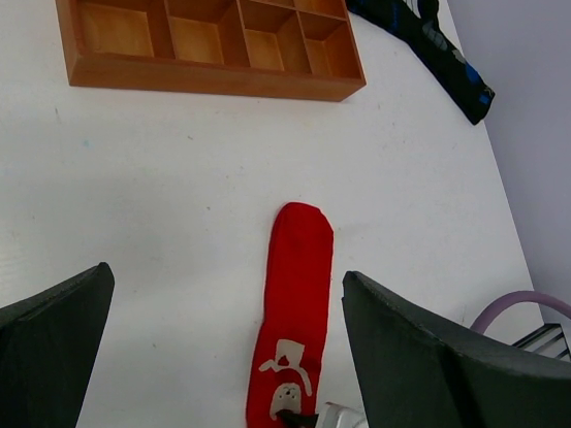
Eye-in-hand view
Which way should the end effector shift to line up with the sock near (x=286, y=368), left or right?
right
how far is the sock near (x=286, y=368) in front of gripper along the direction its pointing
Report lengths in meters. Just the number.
0.072
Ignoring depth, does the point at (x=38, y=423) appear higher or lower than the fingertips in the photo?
lower
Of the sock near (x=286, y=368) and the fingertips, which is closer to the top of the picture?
the fingertips
